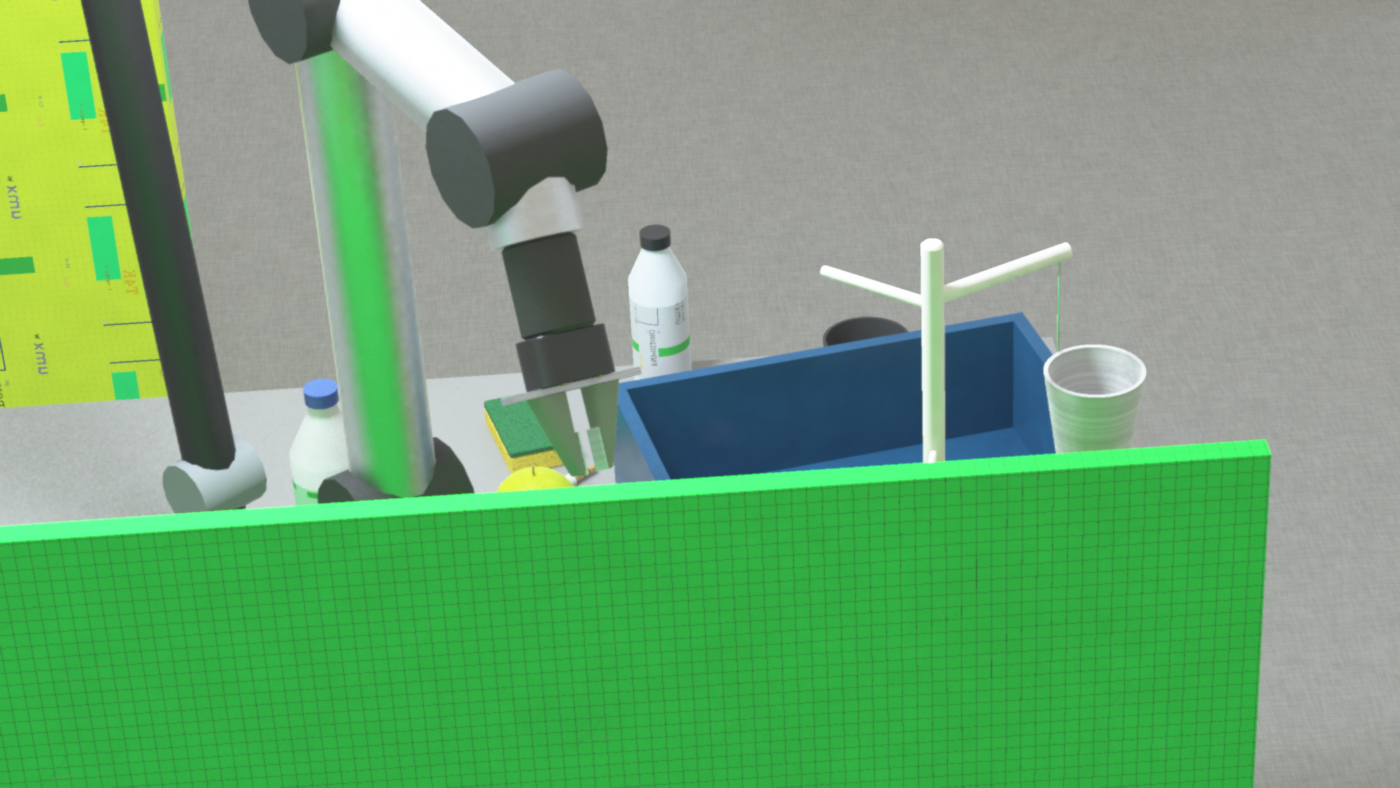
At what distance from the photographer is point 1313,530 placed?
176.98 inches

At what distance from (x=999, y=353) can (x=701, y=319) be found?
6.481ft

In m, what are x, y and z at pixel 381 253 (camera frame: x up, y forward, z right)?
(0.111, 2.624, -0.253)

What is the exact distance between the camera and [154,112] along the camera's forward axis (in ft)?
9.062

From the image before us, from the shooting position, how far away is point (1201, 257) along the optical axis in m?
5.156

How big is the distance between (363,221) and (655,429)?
523mm

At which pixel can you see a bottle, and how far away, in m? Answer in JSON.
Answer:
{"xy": [659, 307], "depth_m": 3.185}

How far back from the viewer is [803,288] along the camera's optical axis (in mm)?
5128

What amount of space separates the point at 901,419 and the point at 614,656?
2.681ft

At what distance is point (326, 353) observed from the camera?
5.022 m

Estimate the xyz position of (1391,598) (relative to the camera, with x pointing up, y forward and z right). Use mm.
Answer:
(-269, 4351, 909)

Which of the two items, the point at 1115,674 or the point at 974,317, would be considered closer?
the point at 1115,674

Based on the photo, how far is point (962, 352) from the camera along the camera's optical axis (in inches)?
121.83

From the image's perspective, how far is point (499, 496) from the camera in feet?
7.531

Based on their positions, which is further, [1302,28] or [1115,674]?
[1302,28]

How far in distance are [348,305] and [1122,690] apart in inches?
27.53

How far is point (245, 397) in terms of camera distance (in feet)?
10.729

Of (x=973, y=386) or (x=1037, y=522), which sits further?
(x=973, y=386)
